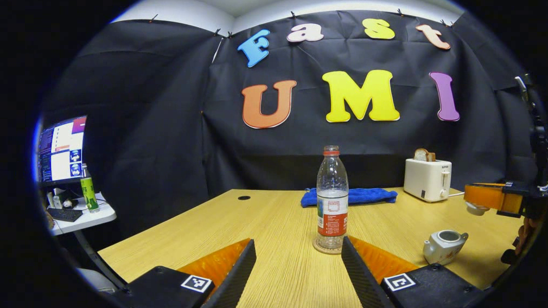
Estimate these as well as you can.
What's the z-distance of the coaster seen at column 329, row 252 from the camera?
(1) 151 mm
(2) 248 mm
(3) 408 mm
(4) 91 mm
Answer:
2
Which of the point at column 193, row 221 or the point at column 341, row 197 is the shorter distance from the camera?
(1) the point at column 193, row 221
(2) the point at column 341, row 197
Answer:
2
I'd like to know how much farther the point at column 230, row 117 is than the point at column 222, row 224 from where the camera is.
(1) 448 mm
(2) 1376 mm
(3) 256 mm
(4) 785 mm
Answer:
1
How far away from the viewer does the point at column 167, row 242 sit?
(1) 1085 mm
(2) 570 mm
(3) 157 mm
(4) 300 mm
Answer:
4
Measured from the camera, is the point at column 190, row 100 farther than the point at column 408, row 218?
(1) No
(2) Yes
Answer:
2
